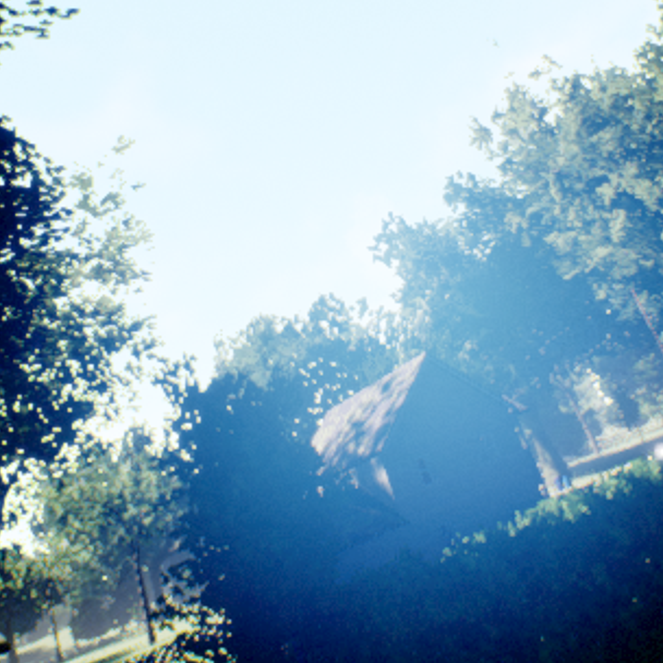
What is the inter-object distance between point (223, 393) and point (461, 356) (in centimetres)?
6438

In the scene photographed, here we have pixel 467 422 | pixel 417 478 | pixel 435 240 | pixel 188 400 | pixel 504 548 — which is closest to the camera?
pixel 504 548

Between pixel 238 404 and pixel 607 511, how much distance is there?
26.3 feet

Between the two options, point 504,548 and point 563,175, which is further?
point 563,175

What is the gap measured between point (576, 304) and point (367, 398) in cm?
3983

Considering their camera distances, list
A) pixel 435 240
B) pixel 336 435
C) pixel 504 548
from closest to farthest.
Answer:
pixel 504 548 → pixel 336 435 → pixel 435 240

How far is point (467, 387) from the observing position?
42105 millimetres

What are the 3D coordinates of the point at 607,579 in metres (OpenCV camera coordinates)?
(3.81, 3.32, 9.93)

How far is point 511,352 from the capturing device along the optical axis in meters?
75.2

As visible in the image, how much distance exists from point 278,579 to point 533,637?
213 inches

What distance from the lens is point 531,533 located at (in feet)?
39.6

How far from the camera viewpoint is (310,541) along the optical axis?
1566 centimetres

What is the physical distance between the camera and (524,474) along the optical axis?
4171cm

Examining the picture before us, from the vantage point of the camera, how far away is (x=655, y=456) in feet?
93.9

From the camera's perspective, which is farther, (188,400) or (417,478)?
(417,478)

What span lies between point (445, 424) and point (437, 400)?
140cm

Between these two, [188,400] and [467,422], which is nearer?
[188,400]

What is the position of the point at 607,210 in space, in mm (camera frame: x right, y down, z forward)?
(14270, -6276, 34562)

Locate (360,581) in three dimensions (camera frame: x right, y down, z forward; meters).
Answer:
(0.76, 5.65, 17.24)

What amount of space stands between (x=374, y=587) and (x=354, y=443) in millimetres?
24697

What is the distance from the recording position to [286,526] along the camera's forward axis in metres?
15.3

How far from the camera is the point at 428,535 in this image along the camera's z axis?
3683 cm

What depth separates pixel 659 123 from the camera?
30855 millimetres
